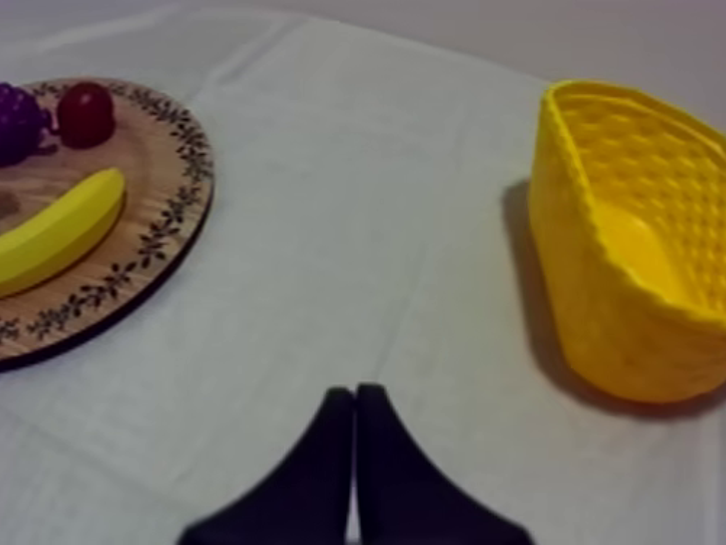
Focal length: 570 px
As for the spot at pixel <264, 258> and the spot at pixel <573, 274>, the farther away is the spot at pixel <264, 258>.
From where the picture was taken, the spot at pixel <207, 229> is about 36 cm away.
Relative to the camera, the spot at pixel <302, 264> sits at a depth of 35 cm.
